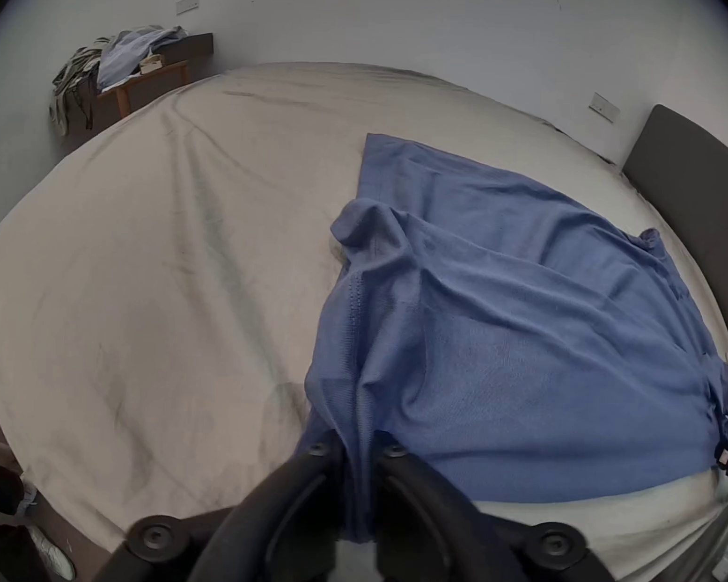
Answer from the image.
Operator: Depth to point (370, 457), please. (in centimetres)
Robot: Roughly 8.9 centimetres.
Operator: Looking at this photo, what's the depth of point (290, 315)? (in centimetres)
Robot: It's roughly 14.0 centimetres from the lens.
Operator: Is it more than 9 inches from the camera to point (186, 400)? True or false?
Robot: False.
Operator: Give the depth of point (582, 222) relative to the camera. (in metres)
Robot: Depth: 0.287 metres.
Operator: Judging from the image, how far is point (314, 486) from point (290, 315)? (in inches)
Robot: 3.5 inches or so.
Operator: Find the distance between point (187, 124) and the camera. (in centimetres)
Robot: 31.5 centimetres or so.
